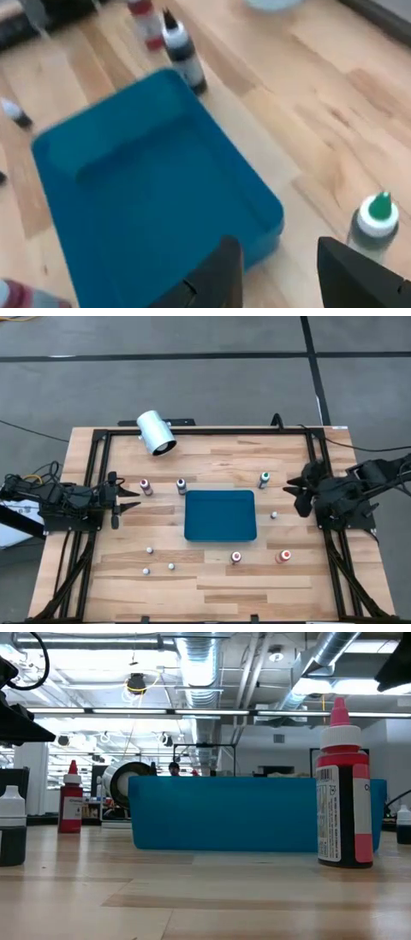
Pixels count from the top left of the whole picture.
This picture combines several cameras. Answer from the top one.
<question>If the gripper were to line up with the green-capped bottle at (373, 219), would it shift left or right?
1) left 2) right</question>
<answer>2</answer>
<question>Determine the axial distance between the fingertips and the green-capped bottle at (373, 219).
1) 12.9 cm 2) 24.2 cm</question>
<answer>1</answer>
